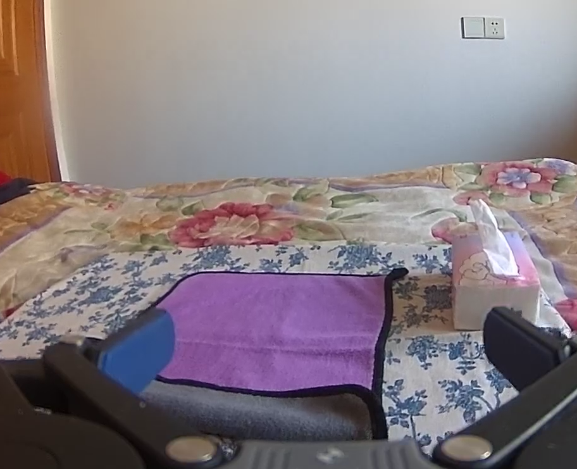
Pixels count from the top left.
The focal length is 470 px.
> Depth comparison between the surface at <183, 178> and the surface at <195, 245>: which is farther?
the surface at <183, 178>
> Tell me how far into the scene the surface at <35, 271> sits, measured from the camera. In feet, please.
2 feet
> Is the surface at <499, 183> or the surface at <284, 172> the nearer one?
the surface at <499, 183>
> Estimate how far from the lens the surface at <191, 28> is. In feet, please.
5 feet
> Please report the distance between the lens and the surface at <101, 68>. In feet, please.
6 feet
